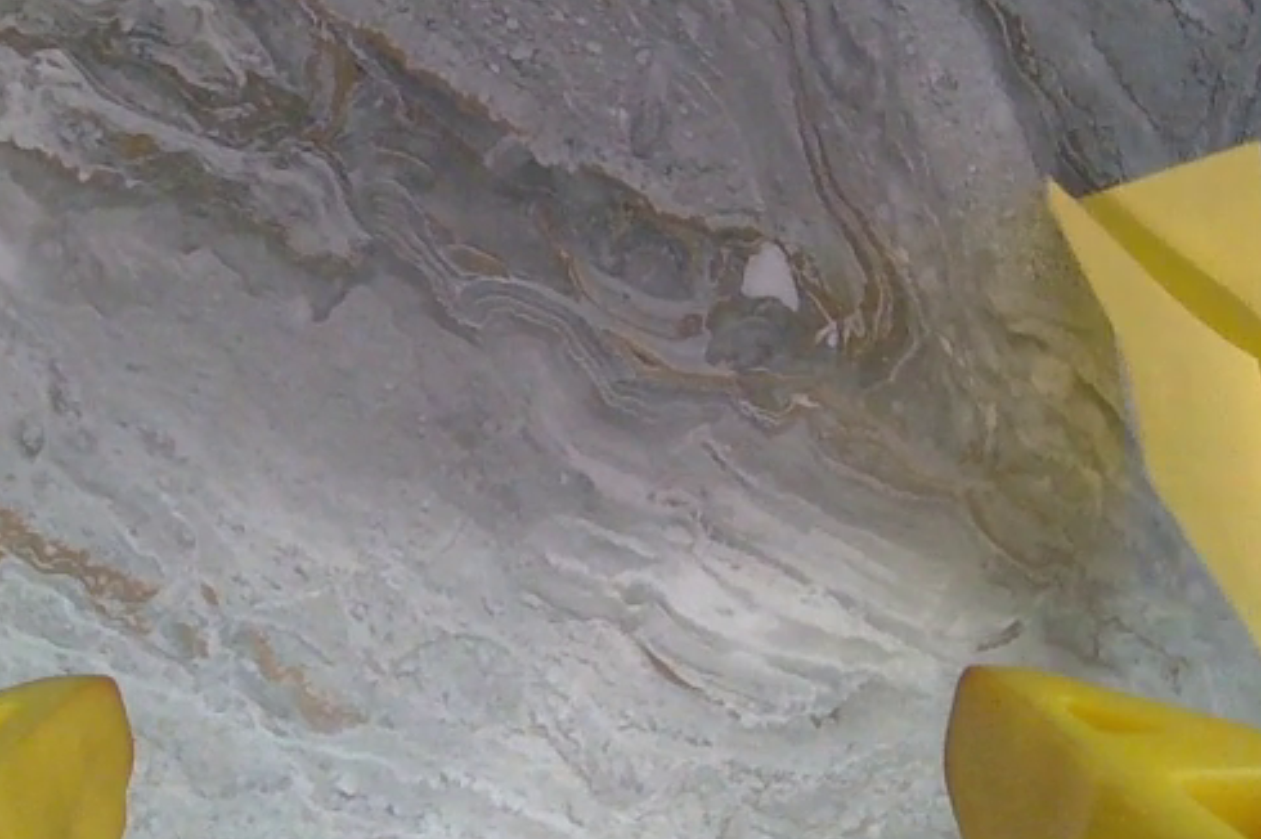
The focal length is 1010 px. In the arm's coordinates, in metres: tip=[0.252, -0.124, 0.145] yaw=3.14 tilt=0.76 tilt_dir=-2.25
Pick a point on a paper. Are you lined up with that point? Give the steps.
Paper: pixel (1179, 256)
Going straight down, the gripper lands at: (205, 590)
Gap right in the picture ≈ 0.274 m
Gap up in the picture ≈ 0.087 m
Picture right, in the arm's axes = (cos(yaw), sin(yaw)) = (cos(3.14), sin(3.14)) = (-1.000, 0.002)
Picture up, in the arm's axes = (-sin(yaw), cos(yaw)) = (-0.002, -1.000)
Move = gap right × picture right + gap up × picture up = 0.274 × (-1.000, 0.002) + 0.087 × (-0.002, -1.000) = (-0.274, -0.086) m
Goal = tip + move = (0.252, -0.124) + (-0.274, -0.086) = (-0.022, -0.210) m
Distance to move = √((-0.274)² + (-0.086)²) = 0.287 m
Lined up (within 0.02 m)? 0.287 ≥ 0.02, so no
